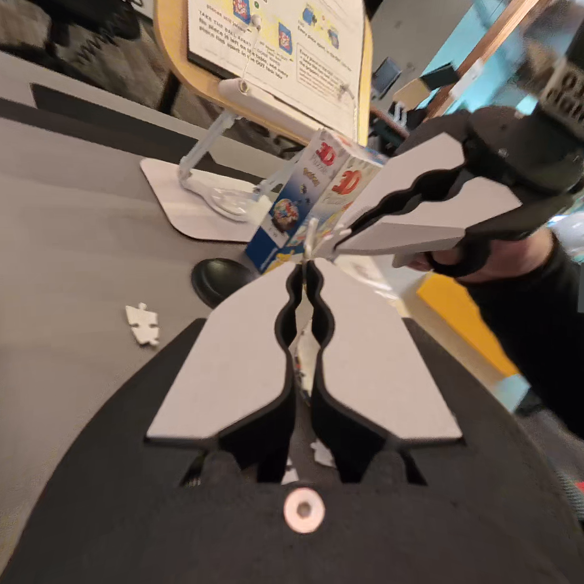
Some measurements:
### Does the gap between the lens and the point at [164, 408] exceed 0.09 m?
Nope

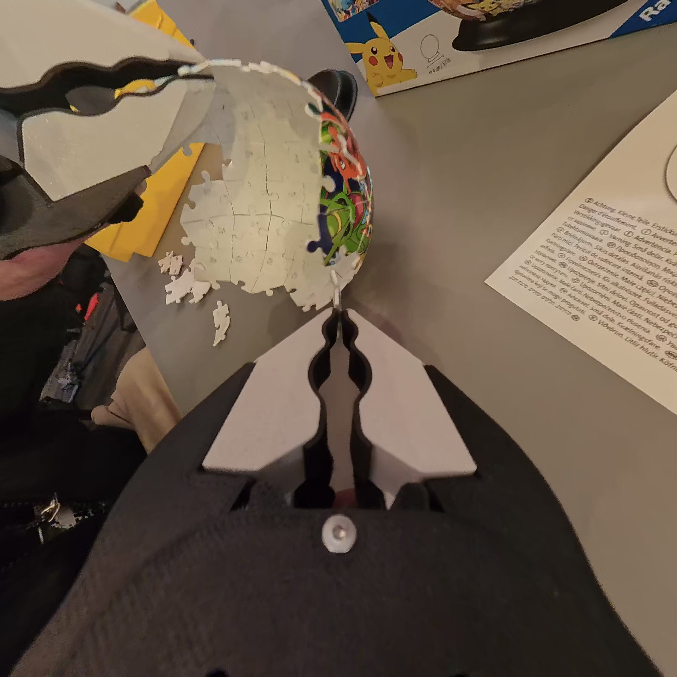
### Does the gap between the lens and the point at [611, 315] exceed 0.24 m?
Nope

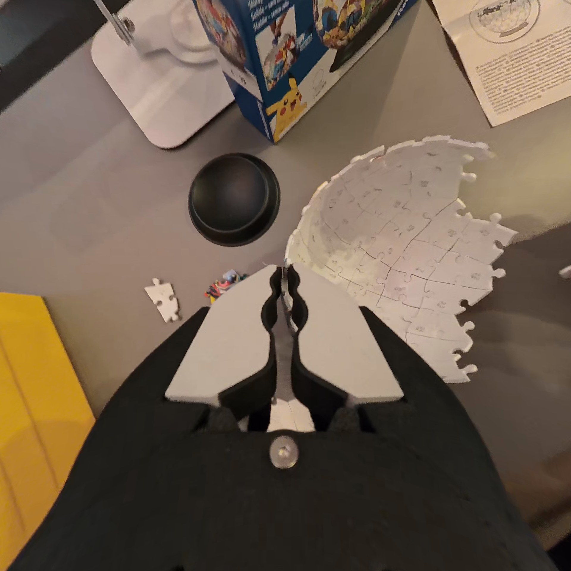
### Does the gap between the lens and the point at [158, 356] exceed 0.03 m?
Yep

